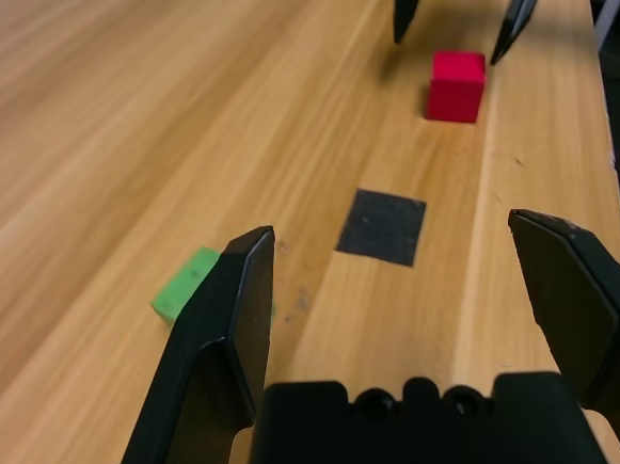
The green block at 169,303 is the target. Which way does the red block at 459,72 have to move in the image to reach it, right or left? left
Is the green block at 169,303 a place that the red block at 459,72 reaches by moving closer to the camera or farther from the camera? closer
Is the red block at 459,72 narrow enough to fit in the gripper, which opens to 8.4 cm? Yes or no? yes
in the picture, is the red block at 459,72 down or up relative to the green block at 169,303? up
